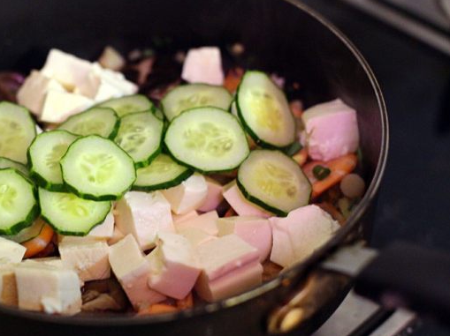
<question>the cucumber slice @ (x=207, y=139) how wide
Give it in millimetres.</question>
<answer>The estimated width of the cucumber slice @ (x=207, y=139) is 40 mm.</answer>
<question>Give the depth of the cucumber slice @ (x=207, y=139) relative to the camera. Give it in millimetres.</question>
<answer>The cucumber slice @ (x=207, y=139) appears at a camera distance of 554 mm.</answer>
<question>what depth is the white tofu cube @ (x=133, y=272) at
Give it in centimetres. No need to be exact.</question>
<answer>Seen from the camera, the white tofu cube @ (x=133, y=272) lies at a depth of 50 cm.</answer>
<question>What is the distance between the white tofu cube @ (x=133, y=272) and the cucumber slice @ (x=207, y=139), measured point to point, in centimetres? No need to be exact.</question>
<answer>The vector from the white tofu cube @ (x=133, y=272) to the cucumber slice @ (x=207, y=139) has a length of 8 cm.</answer>
